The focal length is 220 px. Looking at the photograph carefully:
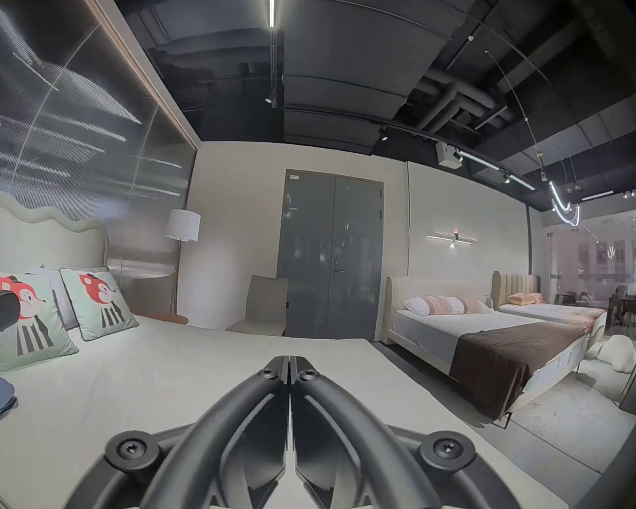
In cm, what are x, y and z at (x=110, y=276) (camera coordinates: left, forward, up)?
(124.2, 95.3, -12.6)

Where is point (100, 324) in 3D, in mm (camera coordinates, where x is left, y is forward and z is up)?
(1044, 703, -341)

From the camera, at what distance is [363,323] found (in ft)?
9.971

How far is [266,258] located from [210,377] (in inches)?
88.83

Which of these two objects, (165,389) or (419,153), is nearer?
(165,389)

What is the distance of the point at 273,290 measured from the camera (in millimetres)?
2027

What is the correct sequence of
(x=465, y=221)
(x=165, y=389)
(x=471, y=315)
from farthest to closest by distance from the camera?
1. (x=465, y=221)
2. (x=471, y=315)
3. (x=165, y=389)

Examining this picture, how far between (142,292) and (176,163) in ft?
5.418

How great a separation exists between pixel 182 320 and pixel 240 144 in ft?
8.404

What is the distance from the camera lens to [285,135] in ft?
9.467

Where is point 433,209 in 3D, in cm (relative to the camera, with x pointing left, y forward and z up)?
(-186.7, 330.3, 71.7)

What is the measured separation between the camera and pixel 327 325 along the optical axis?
116.42 inches

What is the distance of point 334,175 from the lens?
3116 mm

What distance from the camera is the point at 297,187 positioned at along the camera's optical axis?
302.4 cm

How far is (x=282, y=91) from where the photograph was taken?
6.782 ft

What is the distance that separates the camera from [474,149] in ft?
11.404

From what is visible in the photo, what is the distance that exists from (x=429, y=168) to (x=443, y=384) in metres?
3.203

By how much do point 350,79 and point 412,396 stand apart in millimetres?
2470

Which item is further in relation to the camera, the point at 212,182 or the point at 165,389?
the point at 212,182

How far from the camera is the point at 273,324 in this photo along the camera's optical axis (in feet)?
6.183

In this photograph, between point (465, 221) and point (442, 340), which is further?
point (465, 221)

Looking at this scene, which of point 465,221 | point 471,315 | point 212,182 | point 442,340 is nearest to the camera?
point 442,340

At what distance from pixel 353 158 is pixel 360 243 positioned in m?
1.282
